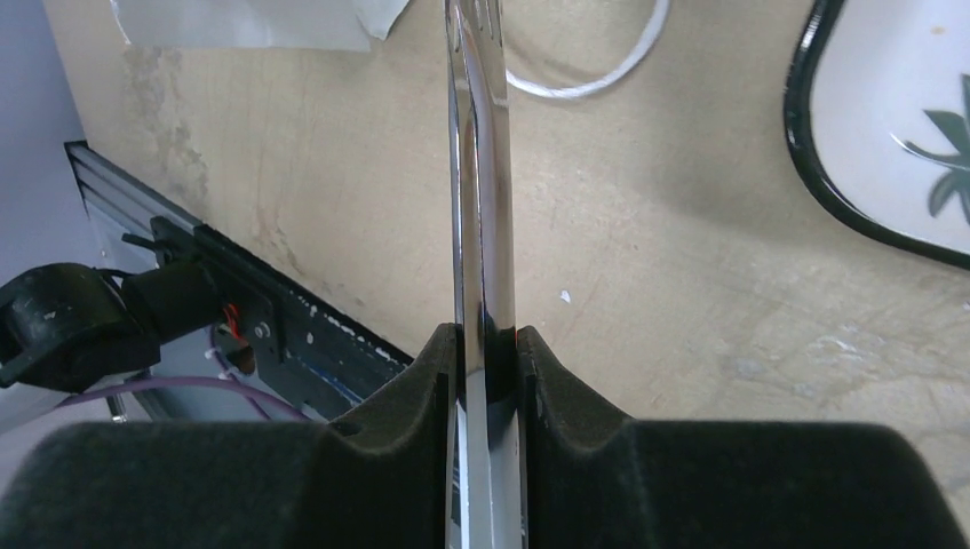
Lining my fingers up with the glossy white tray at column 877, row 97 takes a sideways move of 0.110 m to the right.
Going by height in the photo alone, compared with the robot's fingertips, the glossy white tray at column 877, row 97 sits higher.
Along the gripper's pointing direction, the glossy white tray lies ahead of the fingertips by 0.045 m.
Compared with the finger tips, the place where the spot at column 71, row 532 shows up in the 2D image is lower.
